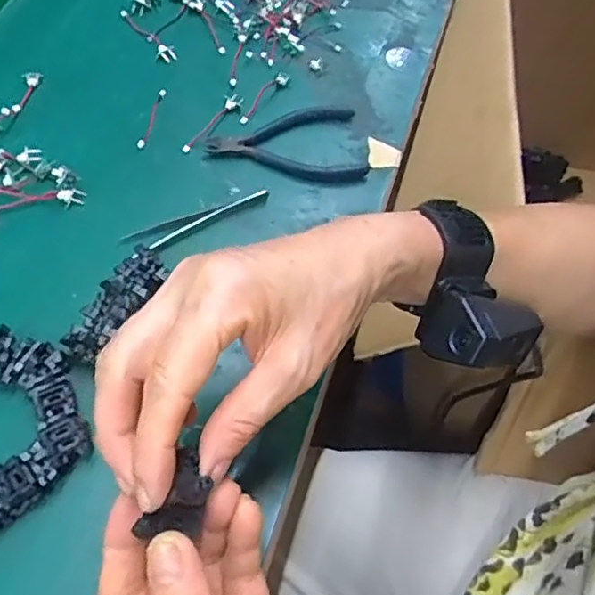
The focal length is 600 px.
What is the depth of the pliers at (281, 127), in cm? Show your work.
Opposite edges: (204, 148), (370, 166)
Actual span across the view ≈ 12.2 cm
Apparent span = √((370 - 204)² + (166 - 148)²) = 167 px
Depth = focal length · actual span / apparent span = 600 · 12.2 / 167 = 43.8 cm
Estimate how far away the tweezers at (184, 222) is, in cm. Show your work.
Opposite edges: (122, 243), (267, 190)
Actual span across the view ≈ 10.4 cm
Apparent span = √((267 - 122)² + (243 - 190)²) = 154 px
Depth = focal length · actual span / apparent span = 600 · 10.4 / 154 = 40.5 cm
